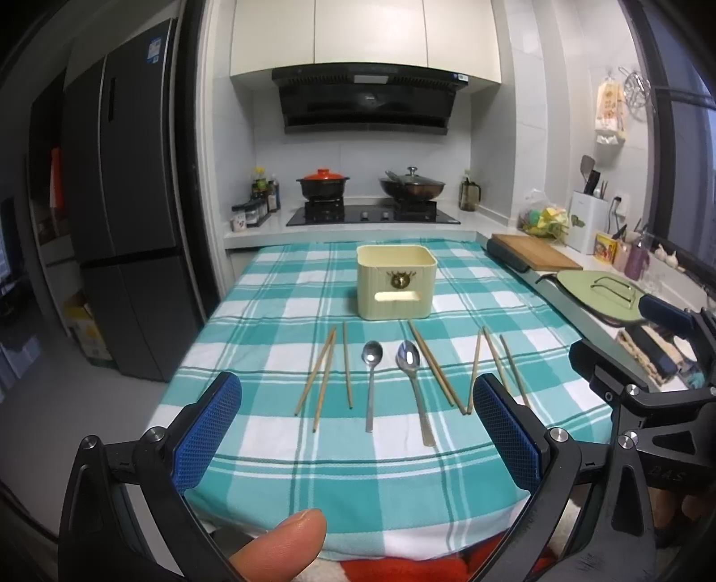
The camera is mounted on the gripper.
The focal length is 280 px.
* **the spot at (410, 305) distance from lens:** 570 millimetres.
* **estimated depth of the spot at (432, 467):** 282 millimetres.
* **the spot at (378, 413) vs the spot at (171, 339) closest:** The spot at (378, 413).
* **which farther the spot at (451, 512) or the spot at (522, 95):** The spot at (522, 95).
